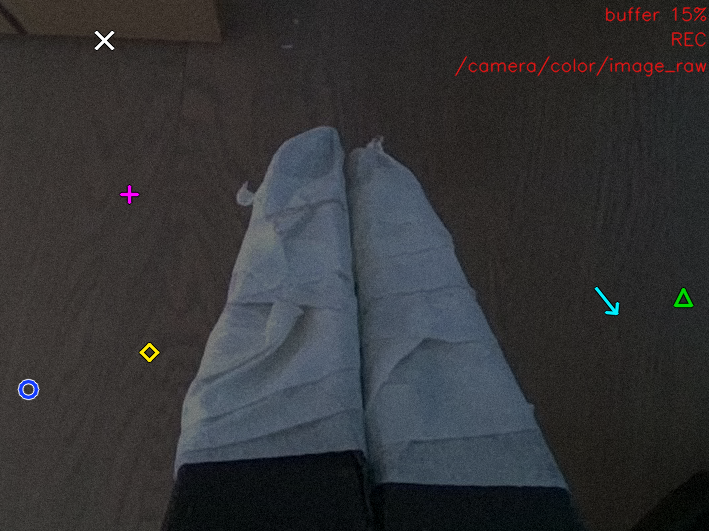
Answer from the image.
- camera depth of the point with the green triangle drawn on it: 71 cm.
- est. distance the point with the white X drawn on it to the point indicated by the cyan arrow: 46 cm.
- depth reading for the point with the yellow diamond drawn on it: 66 cm.
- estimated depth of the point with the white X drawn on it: 68 cm.
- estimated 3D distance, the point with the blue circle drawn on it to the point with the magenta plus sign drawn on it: 17 cm.
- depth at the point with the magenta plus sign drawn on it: 67 cm.
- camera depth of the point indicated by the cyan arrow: 70 cm.
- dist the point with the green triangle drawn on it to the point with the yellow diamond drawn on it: 42 cm.
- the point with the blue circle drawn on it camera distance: 65 cm.
